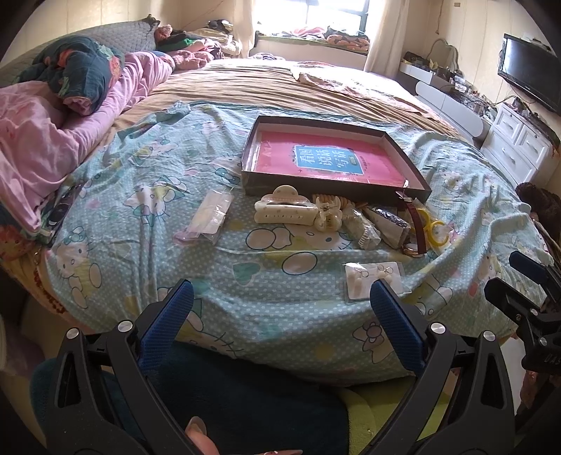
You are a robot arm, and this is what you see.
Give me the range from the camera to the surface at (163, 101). ~63.4 centimeters
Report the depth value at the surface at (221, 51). ~168.8 centimeters
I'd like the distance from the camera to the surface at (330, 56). ~212.8 centimeters
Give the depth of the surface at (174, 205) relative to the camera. ~27.8 centimeters
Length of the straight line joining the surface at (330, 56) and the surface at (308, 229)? ~293.6 centimeters
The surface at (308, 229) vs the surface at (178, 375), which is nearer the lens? the surface at (178, 375)
